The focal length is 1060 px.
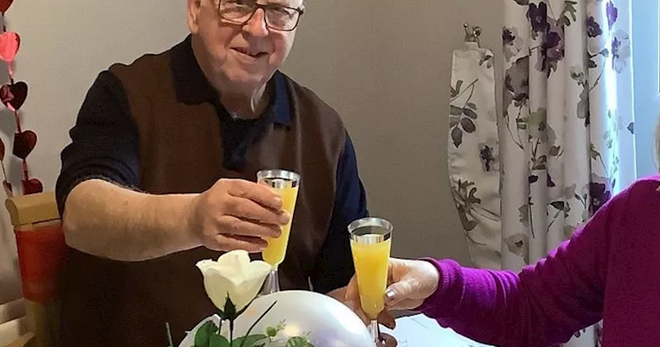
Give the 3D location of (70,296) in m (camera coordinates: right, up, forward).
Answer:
(-0.49, -0.23, 2.04)

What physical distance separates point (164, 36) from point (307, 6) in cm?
46

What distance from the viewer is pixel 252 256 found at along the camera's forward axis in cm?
165

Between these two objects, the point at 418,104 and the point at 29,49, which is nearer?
the point at 29,49

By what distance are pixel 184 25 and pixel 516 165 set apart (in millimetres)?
896

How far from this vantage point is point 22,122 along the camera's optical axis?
237cm

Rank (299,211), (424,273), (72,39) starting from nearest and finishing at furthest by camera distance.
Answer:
(424,273), (299,211), (72,39)

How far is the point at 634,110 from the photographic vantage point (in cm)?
233

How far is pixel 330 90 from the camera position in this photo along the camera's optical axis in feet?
9.70

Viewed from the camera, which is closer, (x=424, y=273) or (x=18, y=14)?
(x=424, y=273)

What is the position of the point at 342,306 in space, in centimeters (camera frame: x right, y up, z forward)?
(1, -15, 122)

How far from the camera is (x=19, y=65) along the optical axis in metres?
2.35

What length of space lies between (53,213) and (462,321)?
2.72 ft

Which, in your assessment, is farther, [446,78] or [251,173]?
[446,78]

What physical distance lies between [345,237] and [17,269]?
0.81 metres

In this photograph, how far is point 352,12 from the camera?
2941 millimetres

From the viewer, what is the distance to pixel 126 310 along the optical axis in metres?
1.95

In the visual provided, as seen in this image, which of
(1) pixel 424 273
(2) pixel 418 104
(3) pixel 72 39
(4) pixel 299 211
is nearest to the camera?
(1) pixel 424 273

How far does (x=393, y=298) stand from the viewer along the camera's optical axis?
65.2 inches

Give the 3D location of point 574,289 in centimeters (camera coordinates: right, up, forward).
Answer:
(41, -20, 176)

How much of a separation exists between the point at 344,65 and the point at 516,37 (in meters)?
0.81

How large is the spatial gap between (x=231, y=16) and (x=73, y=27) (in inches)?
24.9

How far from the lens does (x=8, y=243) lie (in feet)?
7.82
